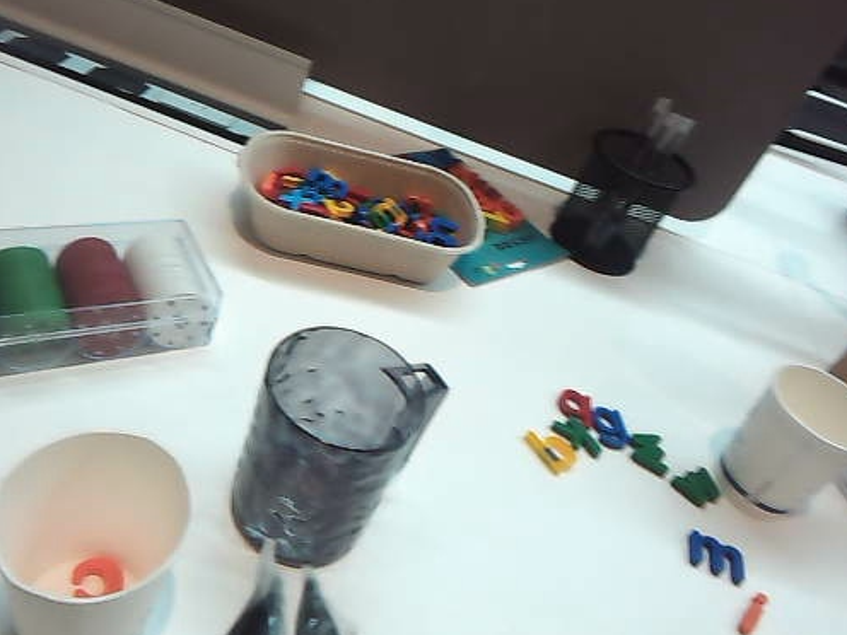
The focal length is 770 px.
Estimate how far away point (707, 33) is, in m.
0.657
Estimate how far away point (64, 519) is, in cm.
33.1
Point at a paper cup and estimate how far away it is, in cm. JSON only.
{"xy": [103, 495], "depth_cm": 33.2}
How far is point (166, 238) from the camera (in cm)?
48.7
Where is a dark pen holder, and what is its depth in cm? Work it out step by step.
Location: (630, 183)
Endpoints: (579, 263), (651, 147)
Size in pixels = sqrt((651 - 579)**2 + (263 - 147)**2) = 137 px
Real size ~ 11.9 cm
Distance from the camera = focal length * real size / size in pixels = 770 * 11.9 / 137 = 66.9 cm
